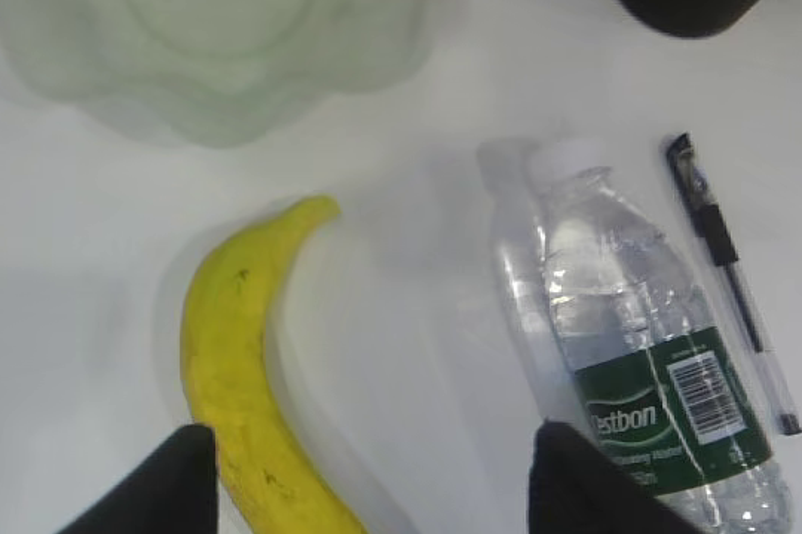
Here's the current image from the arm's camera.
In the pointing direction, the distance still to close between the jaws and the banana seen at (259, 411) is 14 cm.
The side of the gripper that the banana seen at (259, 411) is on is the left.
Horizontally, the bottle seen at (645, 383) is offset from the gripper to the right.
For the fingertips to be even with the bottle seen at (645, 383), the arm must advance 15 cm.
